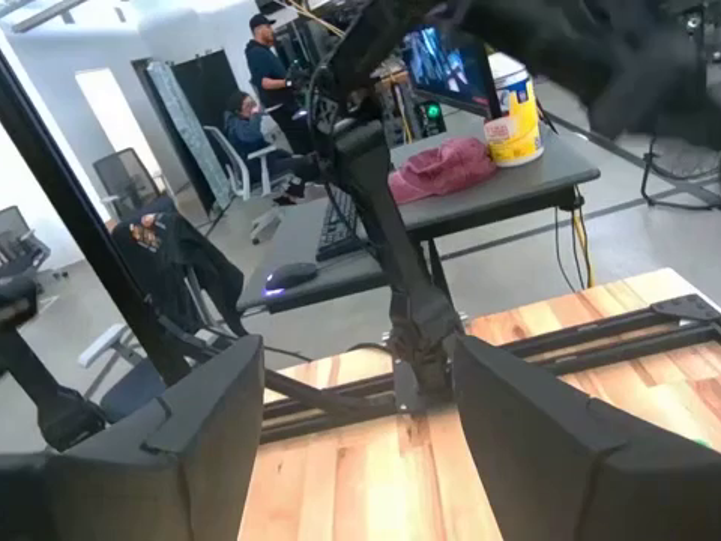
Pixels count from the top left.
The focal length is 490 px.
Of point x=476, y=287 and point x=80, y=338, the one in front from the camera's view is point x=476, y=287.
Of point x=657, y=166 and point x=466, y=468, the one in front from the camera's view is point x=466, y=468.
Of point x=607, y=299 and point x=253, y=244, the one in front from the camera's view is point x=607, y=299.
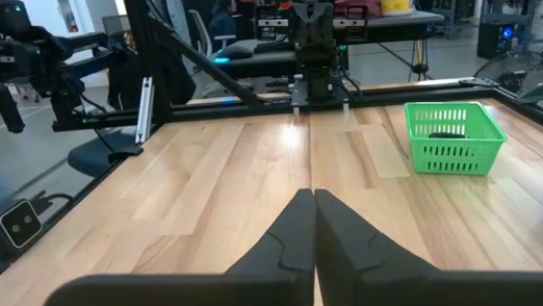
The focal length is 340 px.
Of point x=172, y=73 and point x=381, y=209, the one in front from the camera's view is point x=381, y=209.
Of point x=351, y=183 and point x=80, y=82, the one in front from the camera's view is point x=351, y=183.
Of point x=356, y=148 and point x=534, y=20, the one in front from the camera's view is point x=356, y=148.
